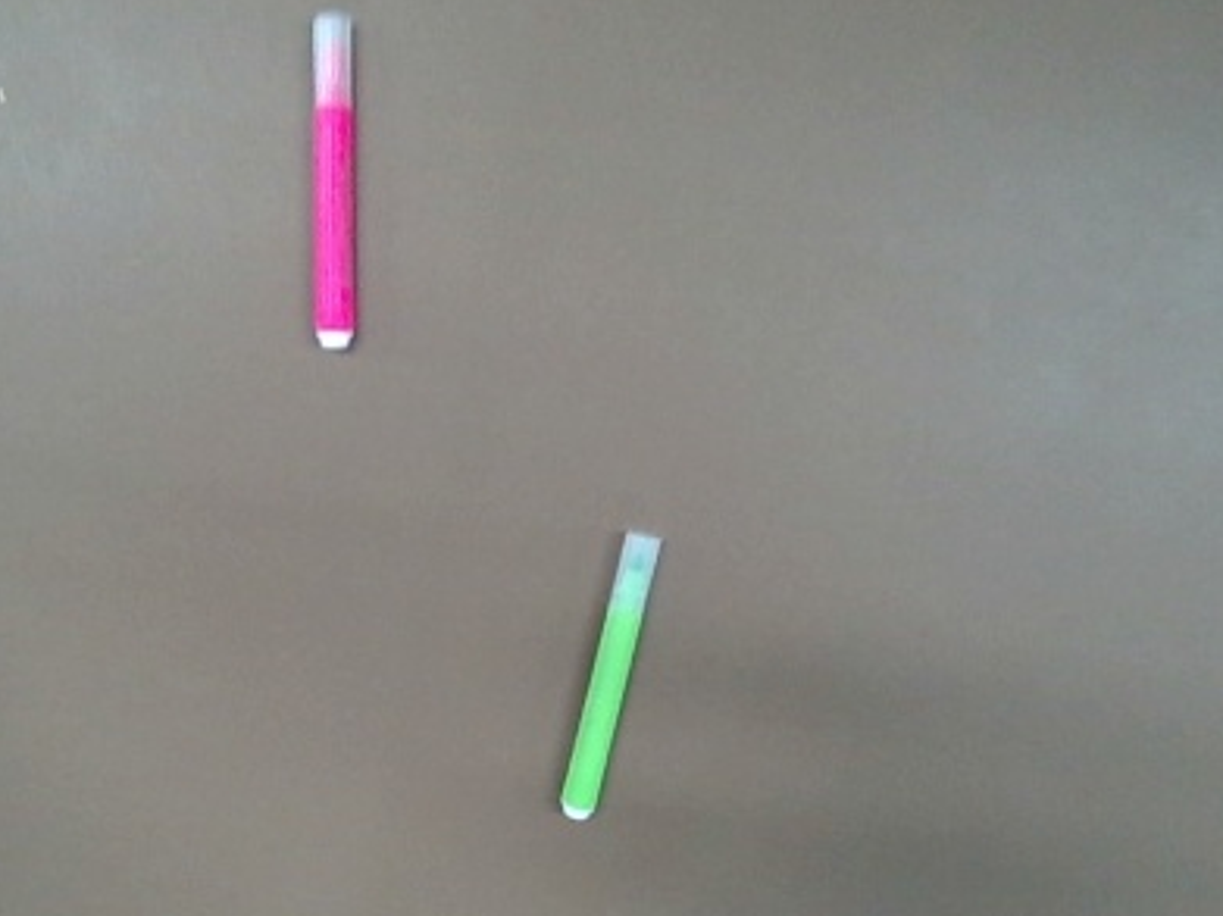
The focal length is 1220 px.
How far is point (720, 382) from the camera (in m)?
0.522
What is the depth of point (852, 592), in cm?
53.8
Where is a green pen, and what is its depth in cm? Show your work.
Position in the image: (636, 554)
Endpoints: (576, 816), (643, 536)
Span in the image = sqrt((643 - 576)^2 + (816 - 536)^2) = 288 px
Real span: about 13.1 cm
Depth = focal length * real span / span in the image = 1220 * 13.1 / 288 = 55.5 cm
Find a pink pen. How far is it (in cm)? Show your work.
Position in the image: (329, 29)
Endpoints: (334, 14), (334, 348)
Span in the image = 348 - 14 = 334 px
Real span: about 13.5 cm
Depth = focal length * real span / span in the image = 1220 * 13.5 / 334 = 49.3 cm
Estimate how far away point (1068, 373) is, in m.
0.520
